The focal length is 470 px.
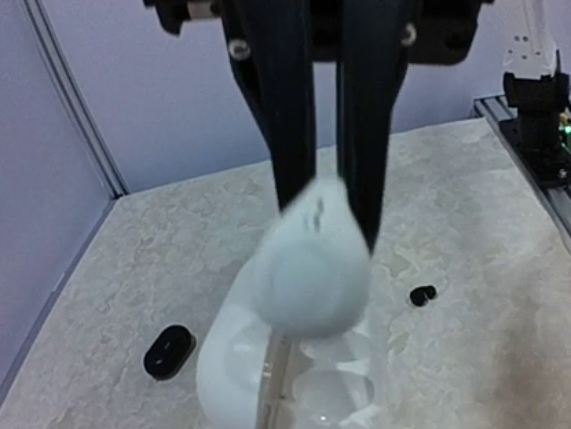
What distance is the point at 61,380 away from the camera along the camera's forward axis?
0.514m

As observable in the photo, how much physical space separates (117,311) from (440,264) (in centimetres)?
41.6

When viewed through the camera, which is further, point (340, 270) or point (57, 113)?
point (57, 113)

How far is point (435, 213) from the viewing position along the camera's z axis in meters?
0.564

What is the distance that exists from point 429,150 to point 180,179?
1.649 feet

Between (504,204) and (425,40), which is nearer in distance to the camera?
(425,40)

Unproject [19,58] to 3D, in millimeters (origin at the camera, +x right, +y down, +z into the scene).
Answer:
(-474, -277, 714)

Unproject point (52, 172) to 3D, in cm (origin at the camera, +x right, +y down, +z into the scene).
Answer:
(-41.9, -7.7, 77.4)

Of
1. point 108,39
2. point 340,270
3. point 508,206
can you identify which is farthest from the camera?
point 108,39

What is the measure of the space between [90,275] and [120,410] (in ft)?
0.969

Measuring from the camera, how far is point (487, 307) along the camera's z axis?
41.9cm

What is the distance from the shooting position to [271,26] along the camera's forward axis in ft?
0.242

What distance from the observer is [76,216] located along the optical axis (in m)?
0.819

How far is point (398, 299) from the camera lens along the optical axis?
46.6 centimetres

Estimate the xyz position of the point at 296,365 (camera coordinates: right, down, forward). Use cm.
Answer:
(0.2, 2.7, 8.2)

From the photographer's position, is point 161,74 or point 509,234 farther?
point 161,74

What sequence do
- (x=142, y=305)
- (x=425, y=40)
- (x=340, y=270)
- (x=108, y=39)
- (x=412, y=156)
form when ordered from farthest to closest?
(x=108, y=39), (x=412, y=156), (x=142, y=305), (x=425, y=40), (x=340, y=270)

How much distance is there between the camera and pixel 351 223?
0.067m

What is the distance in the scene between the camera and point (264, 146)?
0.881 meters

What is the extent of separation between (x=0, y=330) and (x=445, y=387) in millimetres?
592

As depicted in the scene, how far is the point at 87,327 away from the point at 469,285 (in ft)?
1.589

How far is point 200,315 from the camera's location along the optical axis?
0.539 meters

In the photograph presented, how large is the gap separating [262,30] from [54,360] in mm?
602
